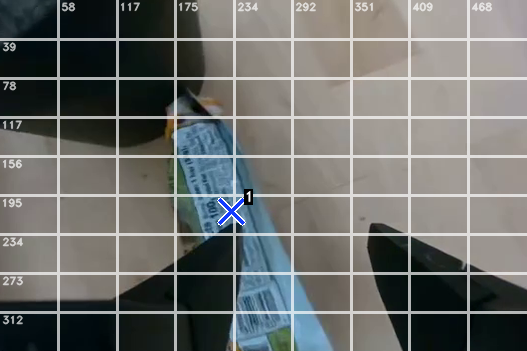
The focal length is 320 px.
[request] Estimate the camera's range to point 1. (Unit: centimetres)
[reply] 12.3
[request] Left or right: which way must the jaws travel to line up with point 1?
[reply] left
